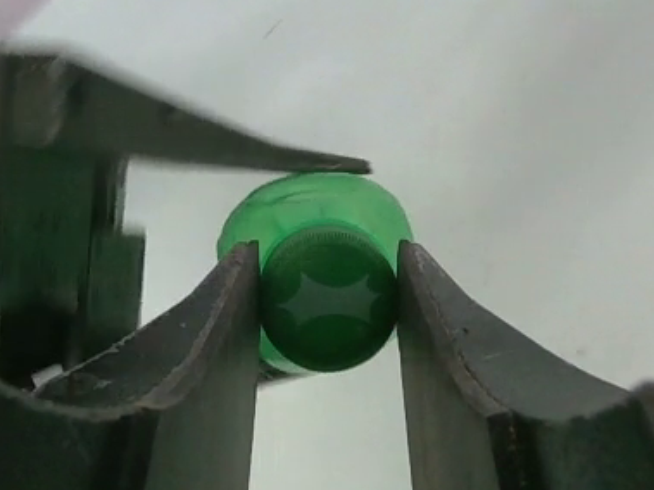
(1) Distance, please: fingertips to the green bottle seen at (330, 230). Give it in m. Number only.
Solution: 0.013
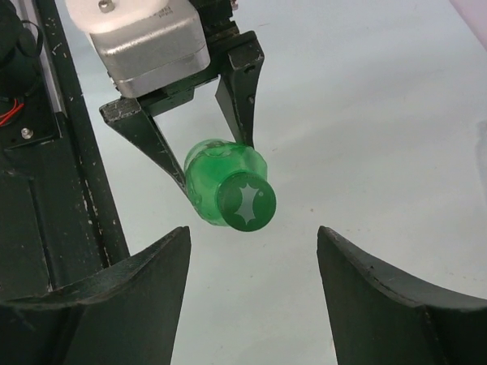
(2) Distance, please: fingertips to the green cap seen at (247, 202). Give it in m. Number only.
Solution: 0.018
